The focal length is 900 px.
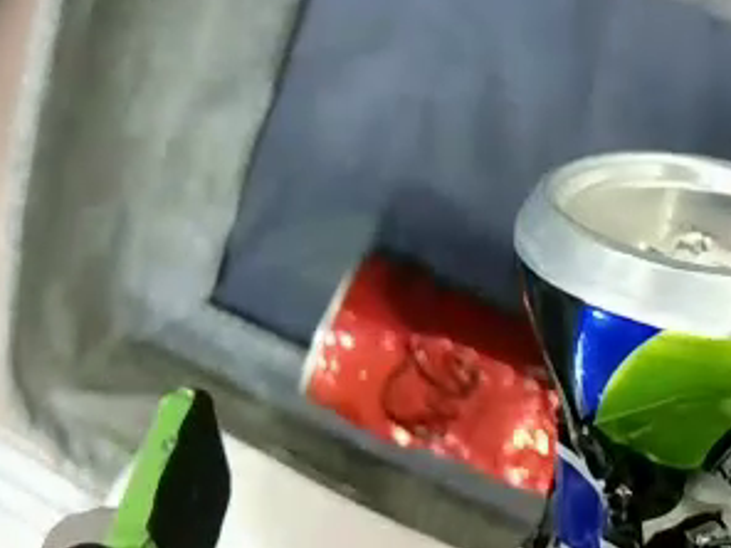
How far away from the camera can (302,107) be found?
0.251m

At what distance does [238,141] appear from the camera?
25.6 centimetres

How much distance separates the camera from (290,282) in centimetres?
26.9

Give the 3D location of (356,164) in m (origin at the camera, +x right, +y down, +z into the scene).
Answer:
(-0.003, -0.031, 0.250)

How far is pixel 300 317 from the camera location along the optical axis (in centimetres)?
27.1

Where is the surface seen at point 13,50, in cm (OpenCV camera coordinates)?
(-11.7, -7.2, 27.6)

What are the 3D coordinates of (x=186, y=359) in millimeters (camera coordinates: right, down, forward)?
(-56, 27, 279)

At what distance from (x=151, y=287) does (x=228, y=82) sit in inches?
2.71

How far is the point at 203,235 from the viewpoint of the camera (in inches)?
10.55

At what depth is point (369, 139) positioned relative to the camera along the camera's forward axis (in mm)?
247

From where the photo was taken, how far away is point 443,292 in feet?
0.791

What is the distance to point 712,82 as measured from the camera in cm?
21.0

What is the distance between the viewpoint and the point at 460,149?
0.782 ft

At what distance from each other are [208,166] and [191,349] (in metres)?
0.060
